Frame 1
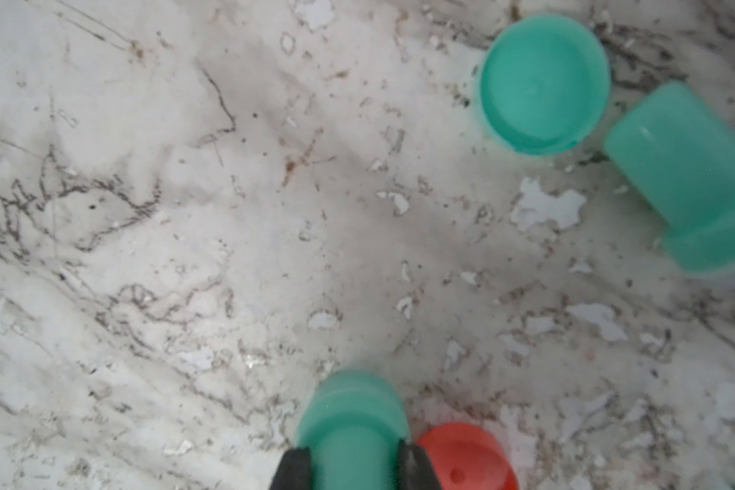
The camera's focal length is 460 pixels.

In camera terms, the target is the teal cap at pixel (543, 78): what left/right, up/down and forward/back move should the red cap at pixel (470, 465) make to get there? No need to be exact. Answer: 0 in right, 3 in up, 0 in back
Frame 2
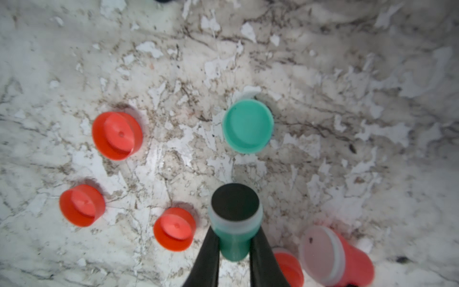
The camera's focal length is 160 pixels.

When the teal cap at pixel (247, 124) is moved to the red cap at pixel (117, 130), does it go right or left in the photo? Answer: left
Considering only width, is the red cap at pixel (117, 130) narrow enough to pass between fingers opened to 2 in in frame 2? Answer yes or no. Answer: yes
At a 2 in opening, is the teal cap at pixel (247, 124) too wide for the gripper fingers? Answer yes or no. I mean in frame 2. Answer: no
